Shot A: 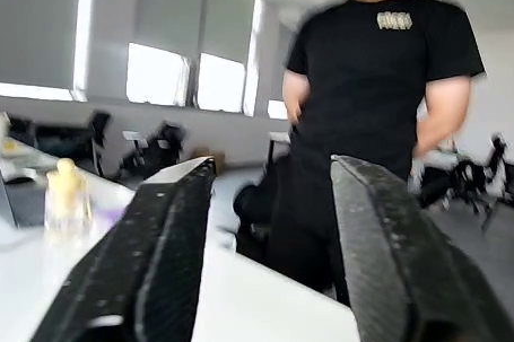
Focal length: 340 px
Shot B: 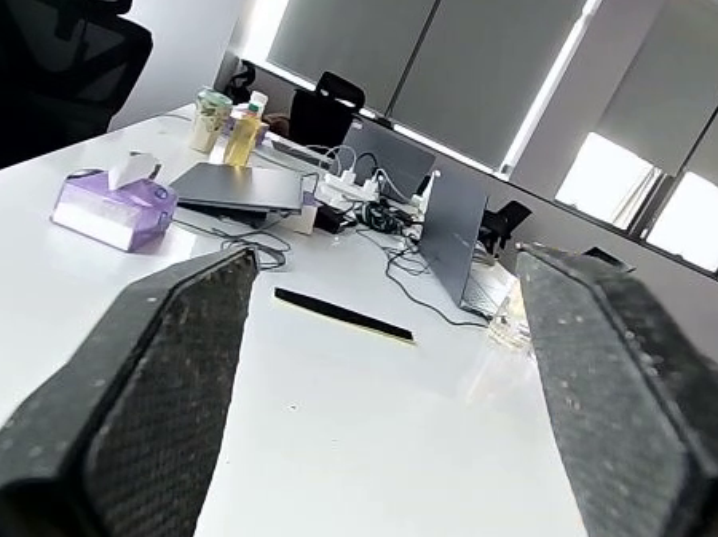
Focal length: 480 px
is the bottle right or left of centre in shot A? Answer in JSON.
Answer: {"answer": "left"}
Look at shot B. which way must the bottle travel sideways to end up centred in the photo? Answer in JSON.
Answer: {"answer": "right"}
